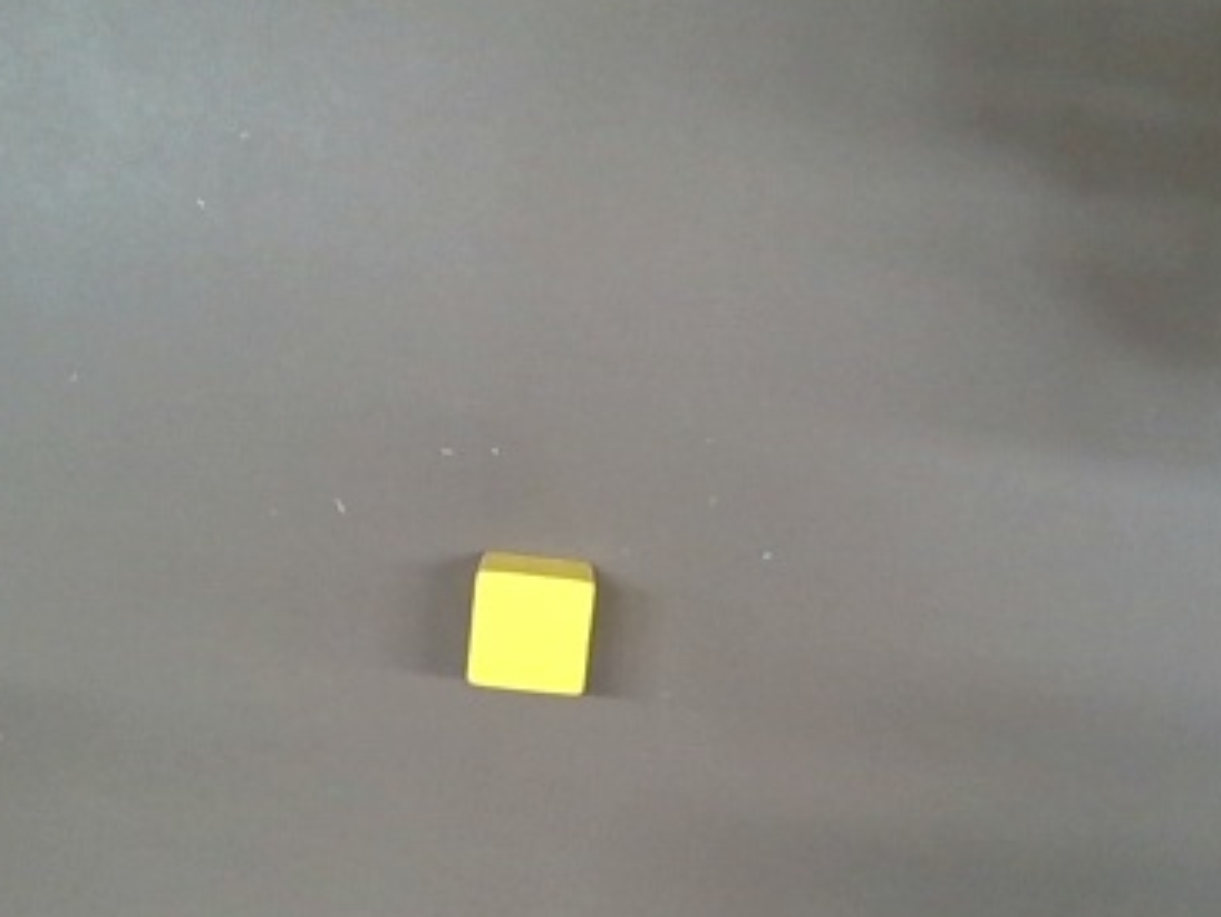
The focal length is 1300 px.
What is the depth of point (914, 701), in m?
0.605
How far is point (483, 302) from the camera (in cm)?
57.1
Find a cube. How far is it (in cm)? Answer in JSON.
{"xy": [526, 627], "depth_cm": 54.8}
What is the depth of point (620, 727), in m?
0.605
